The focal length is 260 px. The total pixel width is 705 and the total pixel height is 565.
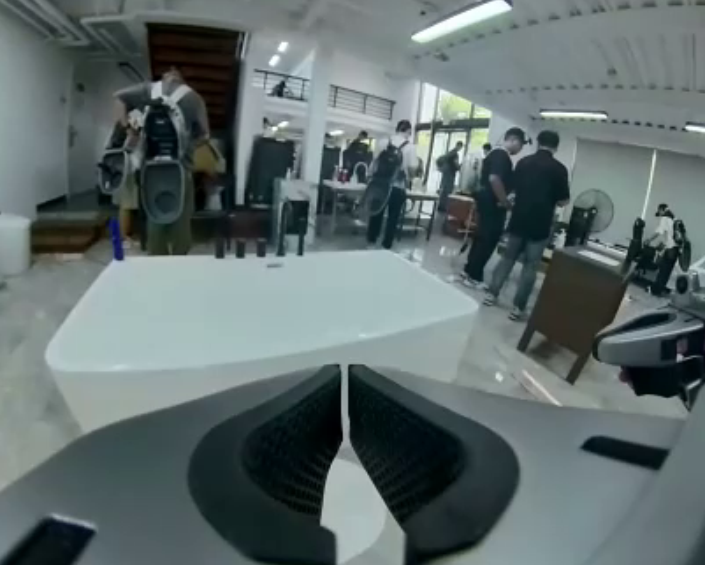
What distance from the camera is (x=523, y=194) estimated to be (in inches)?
81.72

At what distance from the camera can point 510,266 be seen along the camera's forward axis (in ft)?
8.228

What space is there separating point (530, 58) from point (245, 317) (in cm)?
433.8

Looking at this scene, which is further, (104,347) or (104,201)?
(104,201)

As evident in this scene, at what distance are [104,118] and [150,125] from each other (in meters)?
2.354

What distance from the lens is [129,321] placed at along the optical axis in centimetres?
67.7

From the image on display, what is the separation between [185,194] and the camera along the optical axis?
1738 mm

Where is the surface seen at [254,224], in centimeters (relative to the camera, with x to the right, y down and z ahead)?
(-130.8, -74.9, 331.6)

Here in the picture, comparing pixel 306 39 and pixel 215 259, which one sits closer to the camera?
pixel 215 259

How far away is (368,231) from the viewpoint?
3.387m

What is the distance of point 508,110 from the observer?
14.127ft

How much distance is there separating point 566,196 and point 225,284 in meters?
2.642

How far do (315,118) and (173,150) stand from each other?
2.038m

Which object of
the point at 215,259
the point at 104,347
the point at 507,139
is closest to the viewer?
the point at 104,347

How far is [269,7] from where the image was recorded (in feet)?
6.647

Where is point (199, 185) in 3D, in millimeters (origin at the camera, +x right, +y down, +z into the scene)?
(-1718, -1045, 2570)

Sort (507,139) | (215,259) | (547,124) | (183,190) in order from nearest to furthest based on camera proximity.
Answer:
(215,259) < (183,190) < (507,139) < (547,124)

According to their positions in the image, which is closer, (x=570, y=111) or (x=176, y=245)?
(x=176, y=245)

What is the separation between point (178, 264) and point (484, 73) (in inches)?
187.74

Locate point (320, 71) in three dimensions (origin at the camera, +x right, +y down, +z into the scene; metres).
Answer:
(-0.384, -2.673, 2.719)

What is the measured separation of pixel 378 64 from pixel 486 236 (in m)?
2.823

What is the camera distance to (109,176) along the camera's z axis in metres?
1.827

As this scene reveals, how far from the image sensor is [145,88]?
1.221 meters
